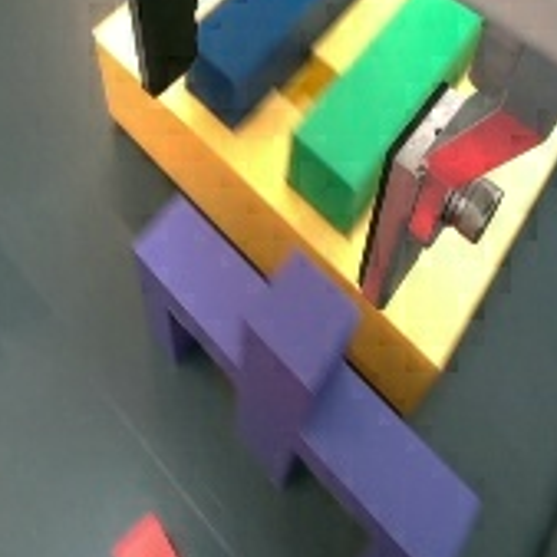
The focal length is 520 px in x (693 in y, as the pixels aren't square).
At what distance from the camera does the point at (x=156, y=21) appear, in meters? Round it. 0.17 meters
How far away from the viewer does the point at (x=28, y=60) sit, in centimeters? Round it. 35 centimeters
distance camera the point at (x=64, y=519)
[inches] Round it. 9 inches
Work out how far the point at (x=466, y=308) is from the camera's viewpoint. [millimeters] 241 millimeters
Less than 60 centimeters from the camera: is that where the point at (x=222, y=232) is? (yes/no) yes
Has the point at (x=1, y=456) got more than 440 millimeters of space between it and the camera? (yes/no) no
